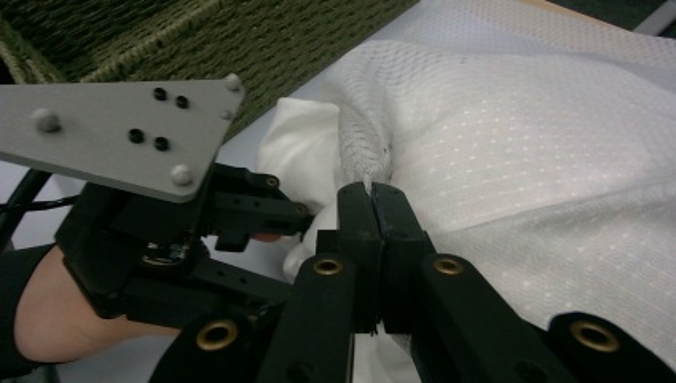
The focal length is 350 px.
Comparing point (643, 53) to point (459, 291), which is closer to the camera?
point (459, 291)

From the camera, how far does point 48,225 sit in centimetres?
30.8

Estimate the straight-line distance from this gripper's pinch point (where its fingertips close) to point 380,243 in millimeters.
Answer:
33

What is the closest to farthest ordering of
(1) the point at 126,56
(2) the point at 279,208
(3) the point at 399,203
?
(3) the point at 399,203 < (2) the point at 279,208 < (1) the point at 126,56

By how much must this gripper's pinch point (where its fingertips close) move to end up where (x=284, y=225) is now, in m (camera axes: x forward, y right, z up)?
(0.076, -0.038, -0.012)

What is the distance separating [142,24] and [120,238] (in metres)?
0.437

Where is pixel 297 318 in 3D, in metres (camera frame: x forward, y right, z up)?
(0.058, -0.007, -0.021)

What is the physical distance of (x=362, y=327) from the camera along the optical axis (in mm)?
83

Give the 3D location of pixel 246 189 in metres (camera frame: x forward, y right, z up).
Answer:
(0.187, -0.049, 0.001)

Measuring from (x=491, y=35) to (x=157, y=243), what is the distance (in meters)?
0.371

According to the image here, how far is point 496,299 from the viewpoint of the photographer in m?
0.062

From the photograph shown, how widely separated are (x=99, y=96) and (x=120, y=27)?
42.1 centimetres

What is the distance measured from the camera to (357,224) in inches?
3.35

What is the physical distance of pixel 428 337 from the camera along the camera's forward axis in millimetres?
72

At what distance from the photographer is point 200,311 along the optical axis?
0.135 metres

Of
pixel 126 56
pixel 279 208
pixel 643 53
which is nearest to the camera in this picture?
pixel 279 208

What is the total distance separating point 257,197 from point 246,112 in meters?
0.173

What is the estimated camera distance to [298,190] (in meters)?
0.202

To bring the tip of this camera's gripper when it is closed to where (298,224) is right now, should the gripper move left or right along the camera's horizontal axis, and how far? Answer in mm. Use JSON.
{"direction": "left", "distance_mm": 30}

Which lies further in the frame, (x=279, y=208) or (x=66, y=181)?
(x=66, y=181)

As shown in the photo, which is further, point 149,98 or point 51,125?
point 149,98

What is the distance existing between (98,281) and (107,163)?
1.87 inches

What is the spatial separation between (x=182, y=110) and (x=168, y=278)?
6.6 cm

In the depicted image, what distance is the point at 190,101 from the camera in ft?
0.437

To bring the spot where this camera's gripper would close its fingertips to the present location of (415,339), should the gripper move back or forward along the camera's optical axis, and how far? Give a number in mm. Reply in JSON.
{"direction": "back", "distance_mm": 35}

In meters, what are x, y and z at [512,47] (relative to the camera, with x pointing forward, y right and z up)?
(0.348, 0.177, 0.145)

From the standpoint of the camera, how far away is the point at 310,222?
0.190m
